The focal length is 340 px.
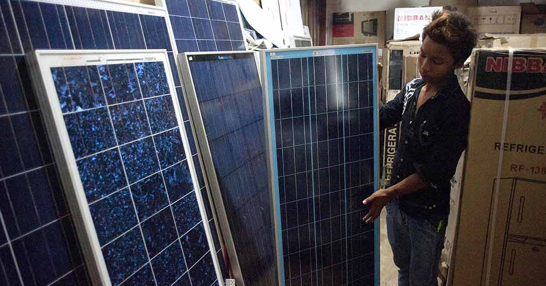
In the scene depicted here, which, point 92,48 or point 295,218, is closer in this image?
point 92,48

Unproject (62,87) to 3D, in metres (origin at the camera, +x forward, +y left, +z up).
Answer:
(1.08, 0.65, 0.17)

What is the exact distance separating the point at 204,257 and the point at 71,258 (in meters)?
0.54

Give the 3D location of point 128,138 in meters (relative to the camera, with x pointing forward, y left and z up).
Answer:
(1.26, 0.53, 0.02)

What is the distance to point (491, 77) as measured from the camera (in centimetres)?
156

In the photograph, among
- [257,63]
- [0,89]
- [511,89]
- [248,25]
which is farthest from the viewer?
[248,25]

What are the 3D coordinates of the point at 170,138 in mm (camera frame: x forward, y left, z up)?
(1427, 425, 18)

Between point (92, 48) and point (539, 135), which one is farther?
point (539, 135)

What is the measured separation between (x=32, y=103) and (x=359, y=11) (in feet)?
20.2

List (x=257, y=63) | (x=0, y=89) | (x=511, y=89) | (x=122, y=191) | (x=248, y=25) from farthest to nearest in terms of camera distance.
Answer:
(x=248, y=25) → (x=257, y=63) → (x=511, y=89) → (x=122, y=191) → (x=0, y=89)

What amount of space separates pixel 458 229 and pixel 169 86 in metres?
1.59

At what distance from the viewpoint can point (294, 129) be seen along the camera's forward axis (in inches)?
62.3

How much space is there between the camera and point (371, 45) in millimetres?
1701

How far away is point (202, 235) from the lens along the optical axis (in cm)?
151

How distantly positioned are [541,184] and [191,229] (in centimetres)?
160

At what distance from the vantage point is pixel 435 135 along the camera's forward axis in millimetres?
1541

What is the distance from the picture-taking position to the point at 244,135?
2.00m

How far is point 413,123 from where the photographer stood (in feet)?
5.40

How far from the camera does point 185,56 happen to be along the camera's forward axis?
5.39 ft

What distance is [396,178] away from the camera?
1.77 meters

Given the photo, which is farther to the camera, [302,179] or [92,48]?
[302,179]

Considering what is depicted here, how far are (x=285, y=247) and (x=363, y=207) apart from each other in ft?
1.60

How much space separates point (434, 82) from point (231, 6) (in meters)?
1.38
